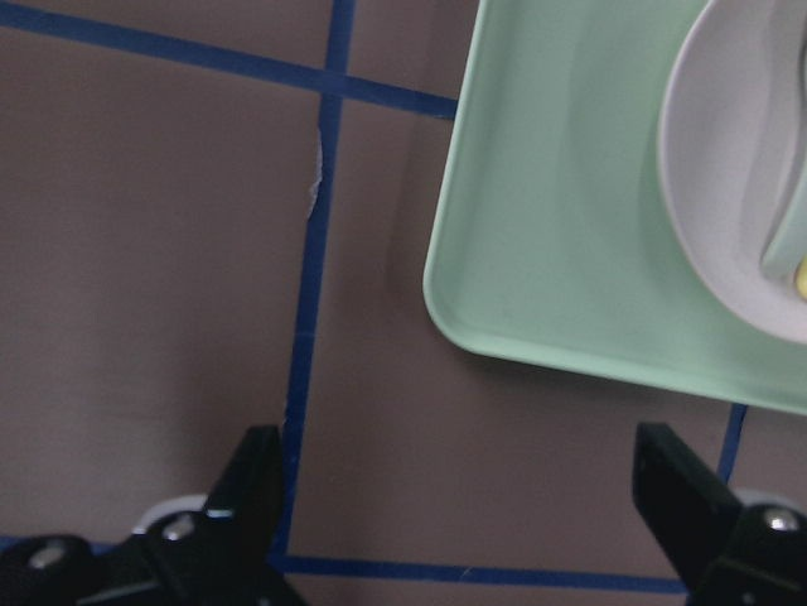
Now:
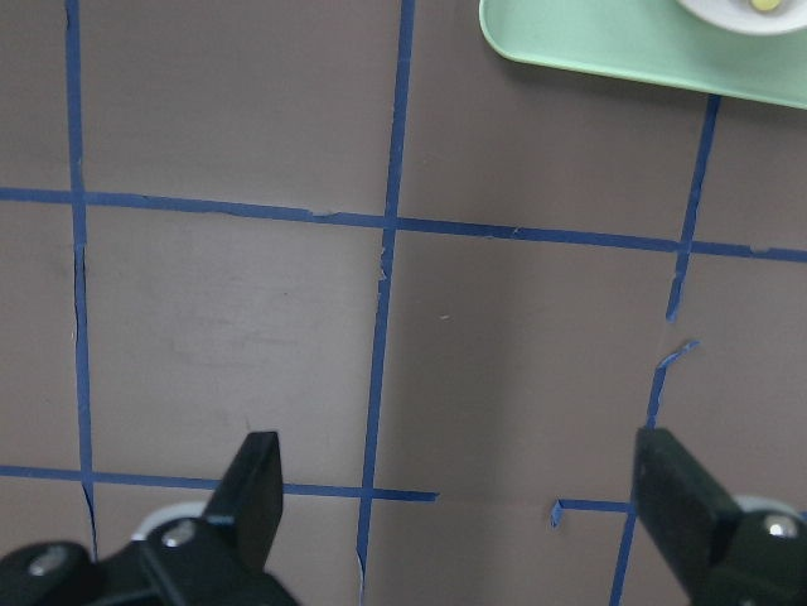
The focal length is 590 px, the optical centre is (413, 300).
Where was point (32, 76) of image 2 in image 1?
out of view
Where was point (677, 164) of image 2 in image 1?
hidden
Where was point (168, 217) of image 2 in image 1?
out of view
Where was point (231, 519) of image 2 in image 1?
on the gripper
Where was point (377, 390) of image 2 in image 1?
out of view
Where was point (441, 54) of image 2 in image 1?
[364, 330]
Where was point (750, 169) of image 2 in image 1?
[780, 495]
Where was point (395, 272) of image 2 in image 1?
out of view
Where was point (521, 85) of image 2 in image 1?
[480, 377]
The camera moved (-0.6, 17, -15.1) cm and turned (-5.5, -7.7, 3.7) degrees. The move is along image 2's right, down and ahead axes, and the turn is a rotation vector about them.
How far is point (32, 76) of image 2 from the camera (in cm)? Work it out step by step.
Match in image 1: out of view, so can't triangulate
Depth by eye ≈ 43.0 cm
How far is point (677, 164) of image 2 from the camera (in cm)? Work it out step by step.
Match in image 1: hidden, so can't triangulate
Depth by eye ≈ 46.4 cm
